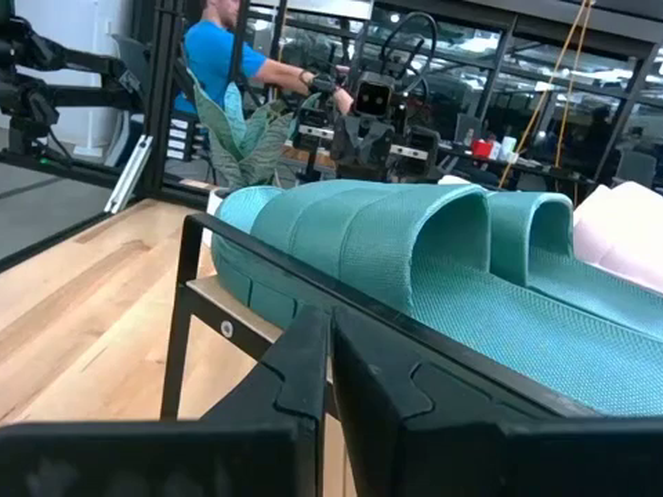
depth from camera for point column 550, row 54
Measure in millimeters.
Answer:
About 4624 millimeters from the camera.
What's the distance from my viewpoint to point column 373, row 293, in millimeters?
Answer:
Somewhere near 172 millimeters.
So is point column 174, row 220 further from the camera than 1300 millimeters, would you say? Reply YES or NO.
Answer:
NO
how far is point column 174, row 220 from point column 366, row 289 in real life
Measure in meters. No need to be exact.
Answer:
Around 0.59 meters, point to point.
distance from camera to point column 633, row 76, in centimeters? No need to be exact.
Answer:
458 centimeters.
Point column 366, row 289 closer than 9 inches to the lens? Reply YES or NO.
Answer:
YES
